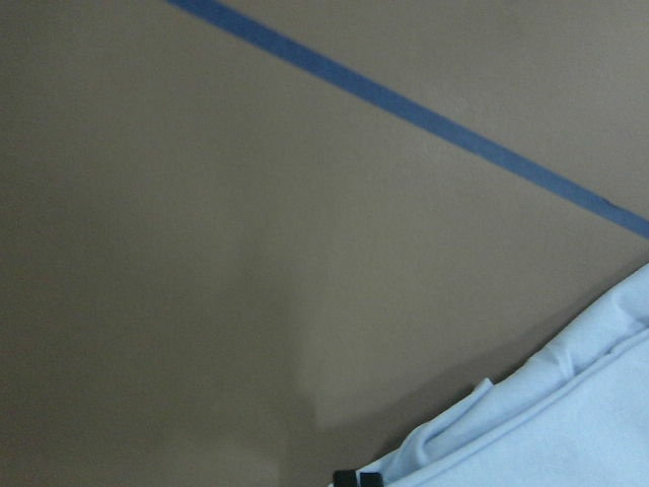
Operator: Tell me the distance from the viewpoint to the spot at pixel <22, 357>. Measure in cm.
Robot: 16.1 cm
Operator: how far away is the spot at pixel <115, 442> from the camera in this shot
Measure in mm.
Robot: 168 mm
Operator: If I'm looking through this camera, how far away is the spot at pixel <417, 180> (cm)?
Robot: 21.4 cm
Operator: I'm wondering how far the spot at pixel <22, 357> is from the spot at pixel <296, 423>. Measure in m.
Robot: 0.102 m
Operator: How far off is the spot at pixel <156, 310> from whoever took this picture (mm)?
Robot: 175 mm
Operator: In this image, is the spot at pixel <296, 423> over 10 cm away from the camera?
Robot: yes
